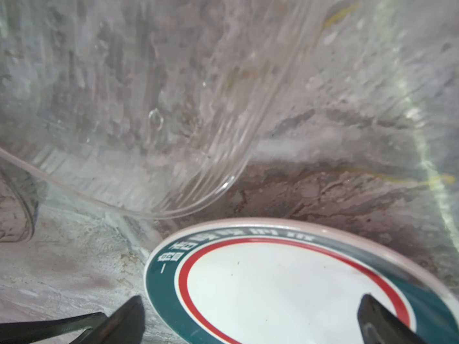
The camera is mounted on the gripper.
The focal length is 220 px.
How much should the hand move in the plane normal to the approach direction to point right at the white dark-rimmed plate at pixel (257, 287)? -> Right 0.6 centimetres, down 2.7 centimetres.
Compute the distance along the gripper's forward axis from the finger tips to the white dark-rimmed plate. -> 3.2 centimetres.
